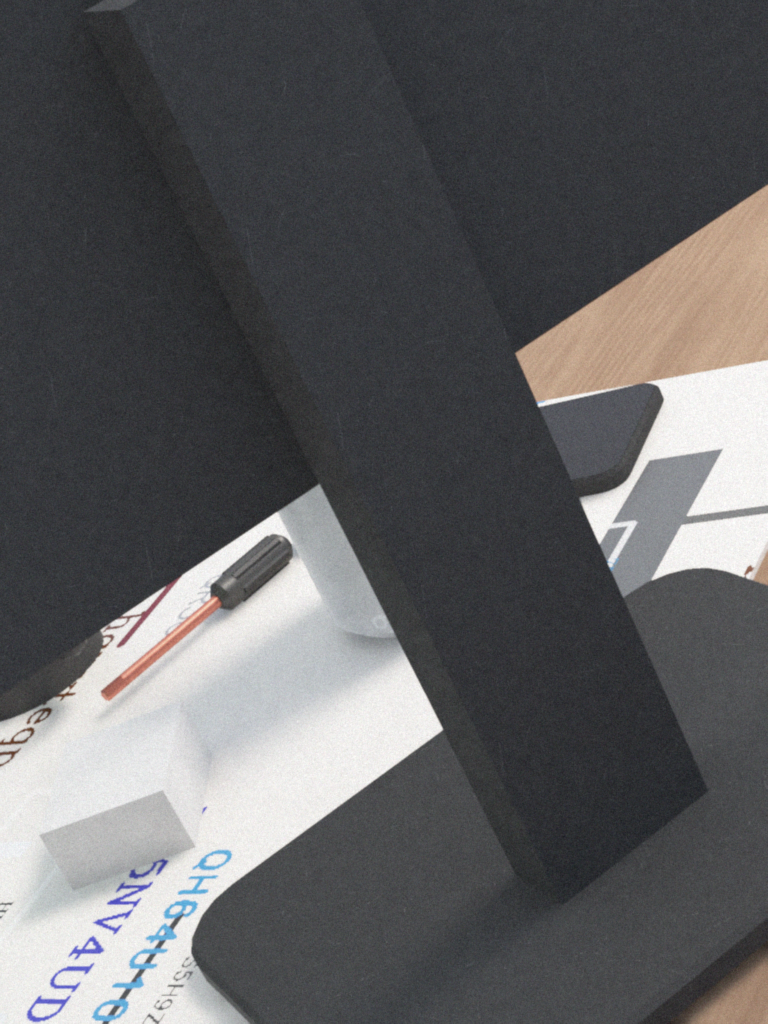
From the camera's viewpoint, the farther of the screwdriver located at (221, 597) and point (586, 827) is the screwdriver located at (221, 597).
The screwdriver located at (221, 597) and point (685, 507) are 19.9 centimeters apart.
Between point (349, 153) and point (586, 827), the distance is 19.9 centimeters.
Looking at point (611, 457) and point (349, 153), the camera sits closer to point (349, 153).
Point (119, 856) sits 69.6 centimeters from the camera.
